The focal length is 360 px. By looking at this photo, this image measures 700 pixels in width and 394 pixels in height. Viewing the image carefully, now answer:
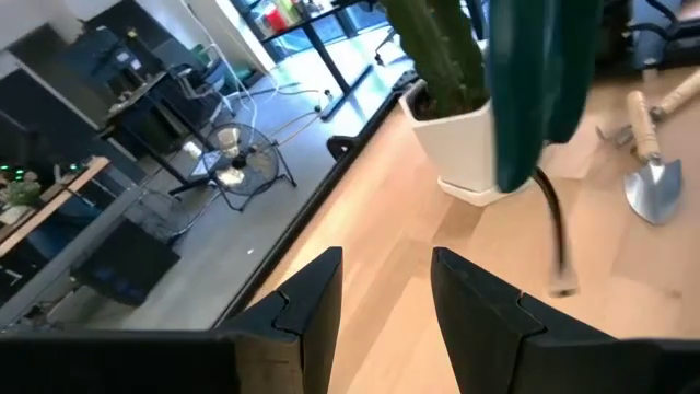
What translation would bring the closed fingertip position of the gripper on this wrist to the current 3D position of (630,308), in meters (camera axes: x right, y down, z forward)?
(0.218, 0.069, 0.179)

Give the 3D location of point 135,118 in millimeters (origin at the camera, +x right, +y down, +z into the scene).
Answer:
(-1824, -684, 2934)

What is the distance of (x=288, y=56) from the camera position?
15.397 feet

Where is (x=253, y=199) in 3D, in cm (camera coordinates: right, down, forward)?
(-77.8, -0.7, 275.0)

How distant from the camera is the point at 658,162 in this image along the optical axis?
35.1 centimetres

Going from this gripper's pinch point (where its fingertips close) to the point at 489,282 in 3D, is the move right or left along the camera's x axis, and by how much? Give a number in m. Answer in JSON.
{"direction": "right", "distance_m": 0.021}

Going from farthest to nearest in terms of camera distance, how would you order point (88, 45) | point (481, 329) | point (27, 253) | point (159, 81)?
point (159, 81) → point (88, 45) → point (27, 253) → point (481, 329)

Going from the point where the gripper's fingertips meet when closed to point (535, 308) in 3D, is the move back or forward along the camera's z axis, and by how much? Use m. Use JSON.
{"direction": "back", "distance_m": 0.043}

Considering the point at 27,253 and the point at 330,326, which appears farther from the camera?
the point at 27,253

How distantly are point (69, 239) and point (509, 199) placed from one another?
313.7cm

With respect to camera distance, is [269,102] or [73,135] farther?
[269,102]

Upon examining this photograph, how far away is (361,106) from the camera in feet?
9.530

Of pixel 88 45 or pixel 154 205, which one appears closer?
pixel 88 45

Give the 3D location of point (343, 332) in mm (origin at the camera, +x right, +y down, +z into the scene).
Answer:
(-11, 156, 421)

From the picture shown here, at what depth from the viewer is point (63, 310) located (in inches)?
111.79

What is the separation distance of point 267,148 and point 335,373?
2.356m

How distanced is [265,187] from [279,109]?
143.6 centimetres

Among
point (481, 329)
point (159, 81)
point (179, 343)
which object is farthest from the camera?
point (159, 81)

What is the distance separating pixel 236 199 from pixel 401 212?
8.555 feet

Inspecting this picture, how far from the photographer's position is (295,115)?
3.506 m

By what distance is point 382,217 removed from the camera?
523mm

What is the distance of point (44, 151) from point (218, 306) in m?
2.108

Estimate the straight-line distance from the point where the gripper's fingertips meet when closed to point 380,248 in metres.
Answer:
0.378

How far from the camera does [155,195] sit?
10.585ft

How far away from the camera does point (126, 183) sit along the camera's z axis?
2.804 m

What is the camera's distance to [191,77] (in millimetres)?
3666

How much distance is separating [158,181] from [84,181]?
3.251 feet
